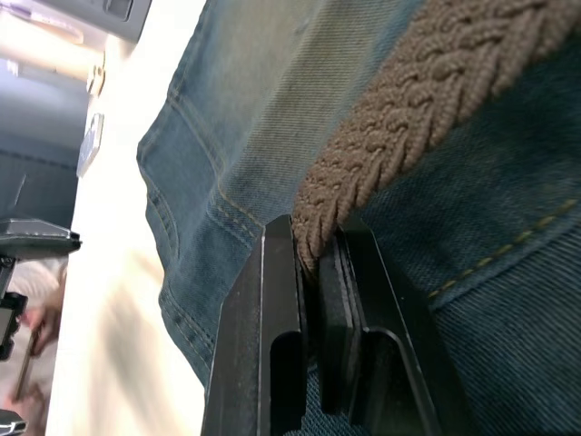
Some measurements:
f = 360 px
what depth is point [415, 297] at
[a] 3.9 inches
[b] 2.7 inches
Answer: [b] 2.7 inches
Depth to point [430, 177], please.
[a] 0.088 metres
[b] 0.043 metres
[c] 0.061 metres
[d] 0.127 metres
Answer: [a] 0.088 metres
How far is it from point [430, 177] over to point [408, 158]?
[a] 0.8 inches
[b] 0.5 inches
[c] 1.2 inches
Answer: [c] 1.2 inches
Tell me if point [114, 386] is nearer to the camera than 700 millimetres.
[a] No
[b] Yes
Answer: [b] Yes
